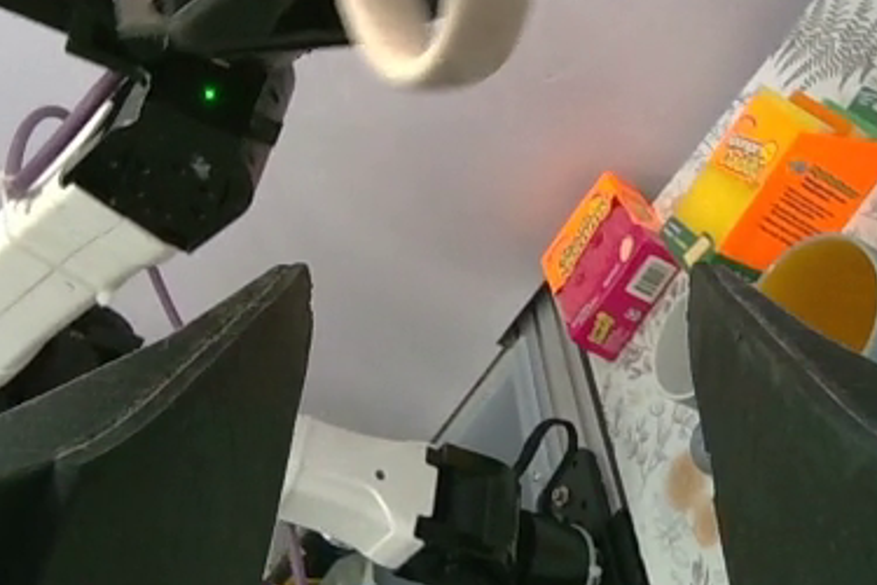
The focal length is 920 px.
Which half of the frame is the better place to drop a tool that must not touch the mug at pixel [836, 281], right or left?
Left.

Which of the two gets the larger horizontal pixel coordinate, the handle or the mug?
The mug.

If the two were slid sideways, each keeping its distance from the camera, until they overlapped in the picture, which of the mug or the handle would be partly hidden?
The mug.

If the photo is trimmed a little at a time from the bottom, which of the mug or the handle gets cut off first?
The mug.

